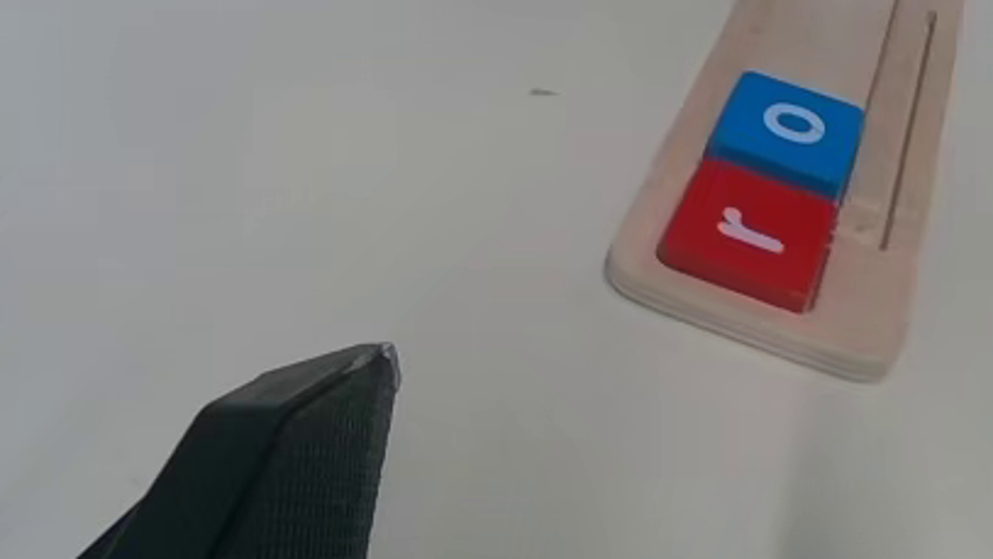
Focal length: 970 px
From the lens, the red tile at column 750, row 233 is about twenty centimetres away.
The physical width of the red tile at column 750, row 233 comes out to three centimetres.
The depth at the wooden tray is twenty-eight centimetres.
